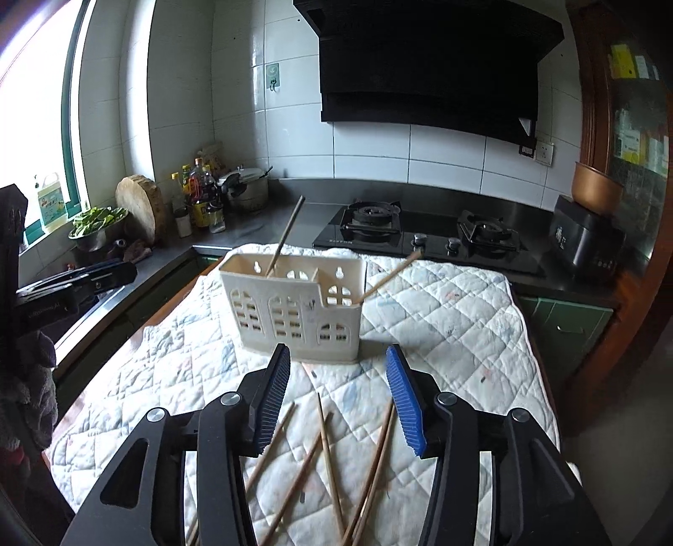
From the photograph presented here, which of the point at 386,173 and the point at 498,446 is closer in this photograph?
the point at 498,446

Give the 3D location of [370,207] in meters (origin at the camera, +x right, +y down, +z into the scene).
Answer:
(0.132, -0.300, 0.950)

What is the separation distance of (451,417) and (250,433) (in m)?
0.063

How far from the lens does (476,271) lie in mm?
584

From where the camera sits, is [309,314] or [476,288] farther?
[476,288]

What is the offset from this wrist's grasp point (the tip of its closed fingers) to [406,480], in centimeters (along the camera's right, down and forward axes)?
(7.8, 18.2, 9.3)

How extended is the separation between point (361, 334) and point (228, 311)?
26.6cm

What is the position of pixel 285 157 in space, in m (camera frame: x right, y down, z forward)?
(-0.239, -0.612, 1.107)

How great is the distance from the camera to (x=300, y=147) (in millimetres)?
1063

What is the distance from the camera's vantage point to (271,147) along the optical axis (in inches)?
42.91

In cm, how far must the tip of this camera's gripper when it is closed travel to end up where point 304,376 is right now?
24.8

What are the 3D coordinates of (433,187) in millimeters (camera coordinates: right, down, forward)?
(417, -419, 994)

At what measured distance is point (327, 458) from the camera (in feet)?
0.808

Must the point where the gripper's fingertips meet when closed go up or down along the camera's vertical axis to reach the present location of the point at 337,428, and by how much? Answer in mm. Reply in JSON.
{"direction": "down", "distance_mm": 139}

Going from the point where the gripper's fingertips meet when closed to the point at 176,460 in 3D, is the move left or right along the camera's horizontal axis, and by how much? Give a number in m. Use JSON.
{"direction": "left", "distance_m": 0.052}

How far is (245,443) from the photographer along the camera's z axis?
6.4cm

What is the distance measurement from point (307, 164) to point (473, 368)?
3.545 feet

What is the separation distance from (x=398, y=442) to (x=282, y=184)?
1162mm

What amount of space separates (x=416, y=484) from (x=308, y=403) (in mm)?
175

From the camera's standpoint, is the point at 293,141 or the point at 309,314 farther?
the point at 293,141

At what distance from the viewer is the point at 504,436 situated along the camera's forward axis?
0.197 feet

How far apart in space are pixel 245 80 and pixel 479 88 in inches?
41.51

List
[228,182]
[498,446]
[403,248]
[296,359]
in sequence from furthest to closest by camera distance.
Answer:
[228,182] > [403,248] > [296,359] > [498,446]

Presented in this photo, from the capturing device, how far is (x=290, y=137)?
3.436ft

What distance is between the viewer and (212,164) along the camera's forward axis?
3.583ft

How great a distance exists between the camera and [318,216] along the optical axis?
101.4 centimetres

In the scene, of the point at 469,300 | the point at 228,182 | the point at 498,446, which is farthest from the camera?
the point at 228,182
